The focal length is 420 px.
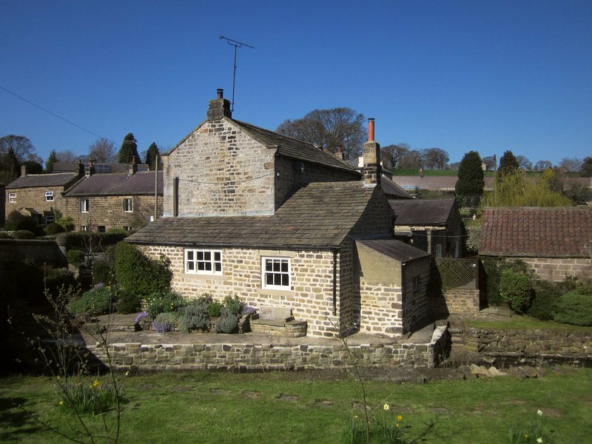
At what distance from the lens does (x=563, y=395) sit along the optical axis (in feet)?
34.4

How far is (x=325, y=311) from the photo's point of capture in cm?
1420

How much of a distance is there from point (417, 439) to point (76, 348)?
34.9 ft

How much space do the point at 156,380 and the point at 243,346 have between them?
2.71 meters

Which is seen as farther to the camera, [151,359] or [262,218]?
[262,218]

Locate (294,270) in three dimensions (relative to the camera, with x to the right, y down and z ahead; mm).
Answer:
(-39, 1711, 14789)

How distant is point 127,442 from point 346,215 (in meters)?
10.4

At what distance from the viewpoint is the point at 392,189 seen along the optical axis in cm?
3641

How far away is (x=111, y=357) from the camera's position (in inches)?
527

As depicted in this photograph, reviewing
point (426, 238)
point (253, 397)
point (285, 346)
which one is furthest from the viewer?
point (426, 238)

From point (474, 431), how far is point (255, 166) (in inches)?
514

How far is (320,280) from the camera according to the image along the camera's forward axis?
1430cm

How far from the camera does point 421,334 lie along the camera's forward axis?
1439cm

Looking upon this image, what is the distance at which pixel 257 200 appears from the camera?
18.0m

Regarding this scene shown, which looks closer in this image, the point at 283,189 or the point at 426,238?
the point at 283,189

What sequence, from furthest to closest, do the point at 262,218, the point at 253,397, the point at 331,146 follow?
the point at 331,146 → the point at 262,218 → the point at 253,397

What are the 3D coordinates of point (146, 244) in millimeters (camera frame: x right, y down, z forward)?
(-6628, 998, 18531)

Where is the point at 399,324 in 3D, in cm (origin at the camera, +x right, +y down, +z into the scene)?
(349, 346, 1416)

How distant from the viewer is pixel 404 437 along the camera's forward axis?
7516 millimetres

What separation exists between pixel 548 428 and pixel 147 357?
36.5 feet

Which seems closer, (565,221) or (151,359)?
(151,359)

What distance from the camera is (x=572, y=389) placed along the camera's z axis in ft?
36.2

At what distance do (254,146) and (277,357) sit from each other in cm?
910
